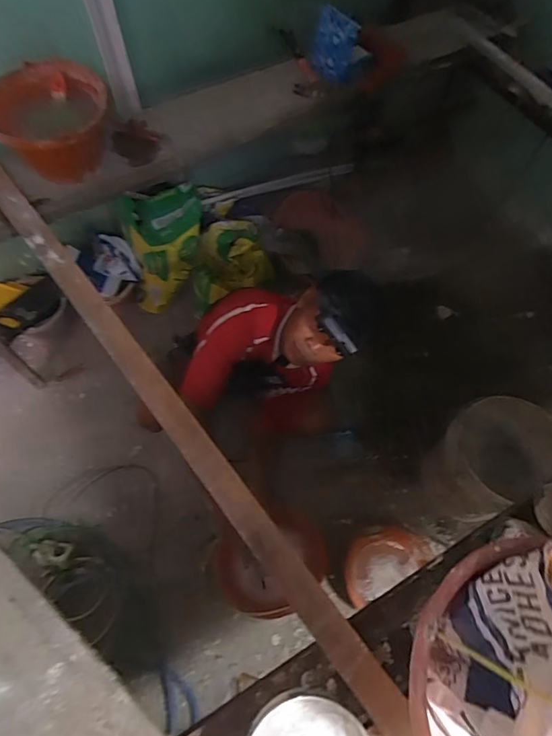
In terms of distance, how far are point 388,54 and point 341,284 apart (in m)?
0.69

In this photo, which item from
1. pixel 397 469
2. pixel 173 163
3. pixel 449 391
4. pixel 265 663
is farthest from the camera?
pixel 449 391

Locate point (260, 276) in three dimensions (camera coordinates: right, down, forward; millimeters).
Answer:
(-56, -338, 1664)

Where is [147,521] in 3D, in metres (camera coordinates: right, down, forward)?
(-0.410, 0.488, 1.491)

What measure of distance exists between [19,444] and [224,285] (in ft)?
2.96

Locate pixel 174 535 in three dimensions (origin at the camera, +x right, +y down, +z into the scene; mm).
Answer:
(-323, 529, 1492)

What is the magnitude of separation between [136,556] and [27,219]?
40.26 inches

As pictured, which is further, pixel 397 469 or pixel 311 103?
pixel 397 469

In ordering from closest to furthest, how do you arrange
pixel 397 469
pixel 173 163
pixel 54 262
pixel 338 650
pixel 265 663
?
pixel 338 650, pixel 54 262, pixel 173 163, pixel 265 663, pixel 397 469

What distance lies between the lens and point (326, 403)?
1.52 meters

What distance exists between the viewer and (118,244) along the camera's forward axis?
1631 millimetres

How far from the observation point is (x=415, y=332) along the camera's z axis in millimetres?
1788

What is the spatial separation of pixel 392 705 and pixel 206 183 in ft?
5.36

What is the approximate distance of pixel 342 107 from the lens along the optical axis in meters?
1.27

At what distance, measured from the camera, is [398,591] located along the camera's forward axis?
753 millimetres

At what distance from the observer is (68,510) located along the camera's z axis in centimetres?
147.4

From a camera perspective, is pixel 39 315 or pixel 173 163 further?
pixel 39 315

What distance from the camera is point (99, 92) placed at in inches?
39.18

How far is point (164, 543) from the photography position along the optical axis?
1.48 m

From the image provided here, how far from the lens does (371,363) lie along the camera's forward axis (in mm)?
1645

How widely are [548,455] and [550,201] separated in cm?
102.4

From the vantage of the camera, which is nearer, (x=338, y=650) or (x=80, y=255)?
(x=338, y=650)

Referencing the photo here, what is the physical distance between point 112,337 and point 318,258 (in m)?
1.40
